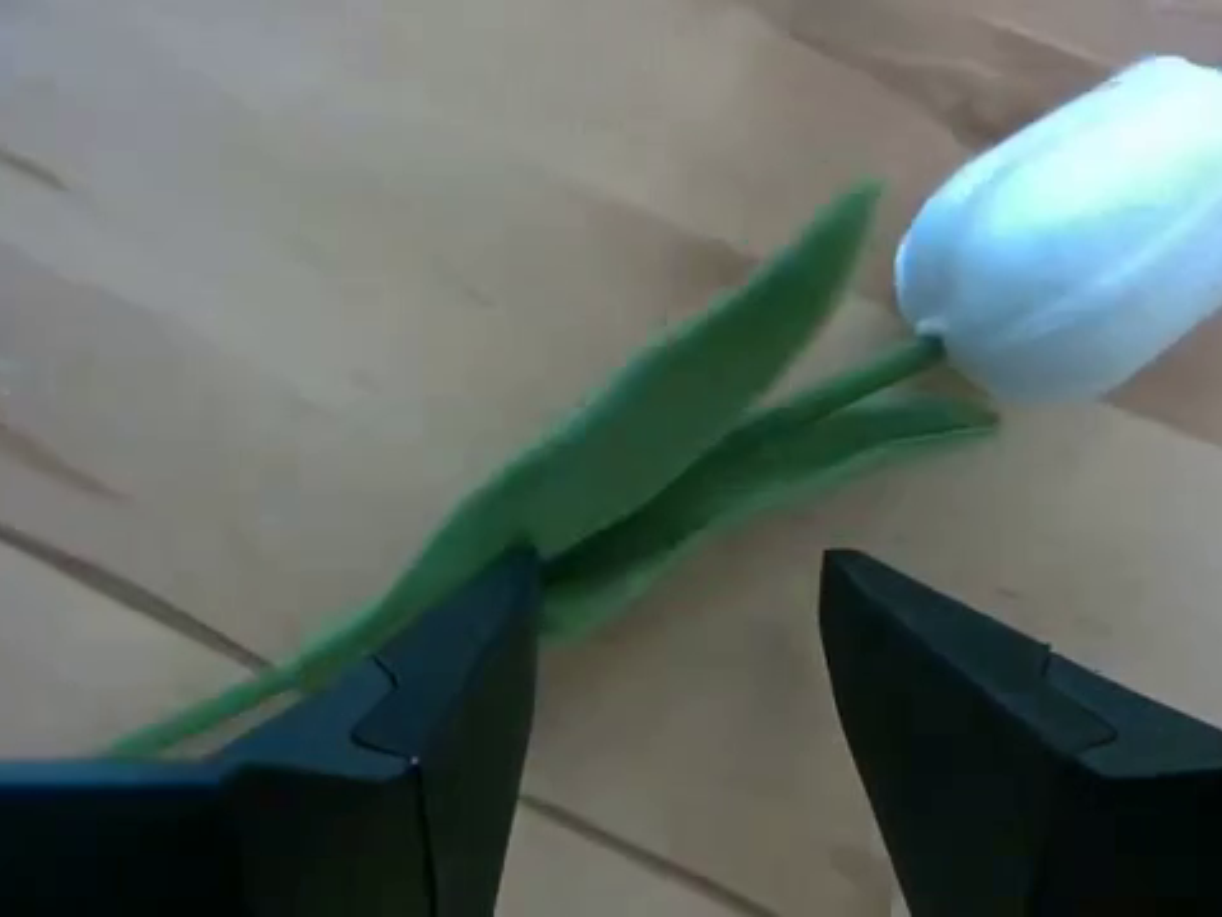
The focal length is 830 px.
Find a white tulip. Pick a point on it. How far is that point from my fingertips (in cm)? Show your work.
Where the fingertips would meet: pixel (701, 591), depth ≈ 10.9 cm
White tulip: pixel (1093, 238), depth ≈ 8.8 cm
Forward = object depth - fingertip depth = 8.8 - 10.9 = -2.1 cm
Right of the fingertips ≈ 4.0 cm
Down from the fingertips ≈ -4.1 cm
Straight-line distance = sqrt(forward^2 + right^2 + down^2) = sqrt((-2.1)^2 + 4.0^2 + (-4.1)^2) = 6.1 cm
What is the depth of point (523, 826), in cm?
12.3
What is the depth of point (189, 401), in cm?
13.1
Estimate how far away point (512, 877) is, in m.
0.123
